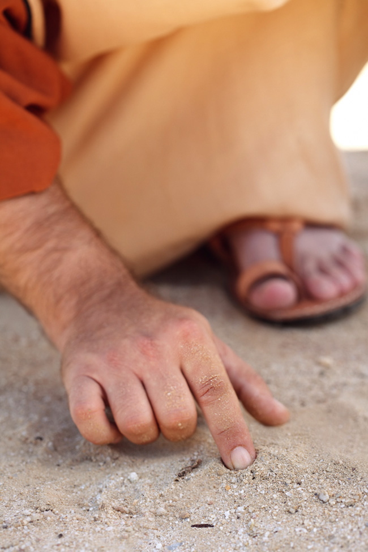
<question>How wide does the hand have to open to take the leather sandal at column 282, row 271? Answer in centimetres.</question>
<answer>11.5</answer>
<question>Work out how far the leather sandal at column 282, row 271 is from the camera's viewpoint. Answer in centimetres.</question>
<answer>64.6</answer>
